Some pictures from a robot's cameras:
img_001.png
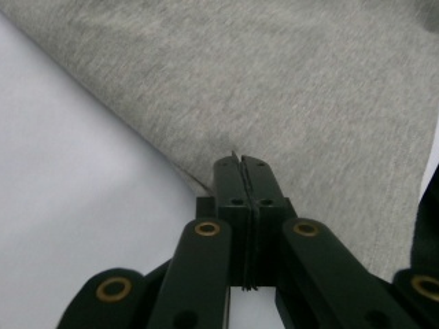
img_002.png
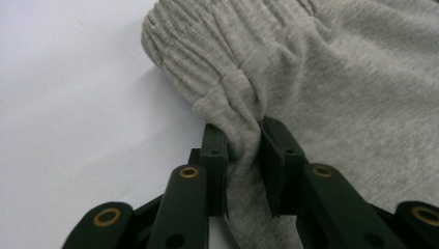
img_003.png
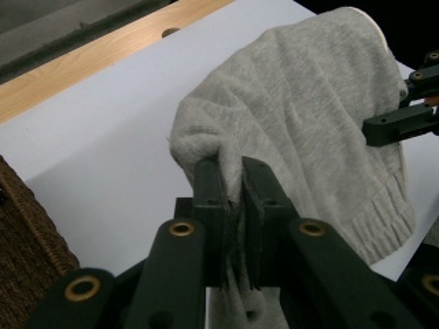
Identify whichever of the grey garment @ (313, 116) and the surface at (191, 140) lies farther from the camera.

grey garment @ (313, 116)

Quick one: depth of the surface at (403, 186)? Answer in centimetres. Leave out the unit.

21.5

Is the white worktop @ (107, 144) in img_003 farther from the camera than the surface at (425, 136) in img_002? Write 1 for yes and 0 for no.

1

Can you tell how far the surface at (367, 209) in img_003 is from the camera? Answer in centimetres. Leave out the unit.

20.1

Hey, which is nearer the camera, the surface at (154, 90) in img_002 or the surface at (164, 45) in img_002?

surface at (164, 45) in img_002

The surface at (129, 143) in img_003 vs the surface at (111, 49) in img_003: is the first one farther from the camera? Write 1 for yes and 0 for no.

0

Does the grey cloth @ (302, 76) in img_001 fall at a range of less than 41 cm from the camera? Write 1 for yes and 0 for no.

1

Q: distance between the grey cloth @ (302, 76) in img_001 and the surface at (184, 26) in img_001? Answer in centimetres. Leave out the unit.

6.9

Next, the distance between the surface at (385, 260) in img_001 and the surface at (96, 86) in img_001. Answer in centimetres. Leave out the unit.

13.5

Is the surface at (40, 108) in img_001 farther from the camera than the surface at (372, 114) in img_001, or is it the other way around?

surface at (372, 114) in img_001

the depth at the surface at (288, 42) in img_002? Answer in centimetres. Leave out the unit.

8.5

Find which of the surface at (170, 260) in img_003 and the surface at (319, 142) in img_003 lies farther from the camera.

surface at (319, 142) in img_003

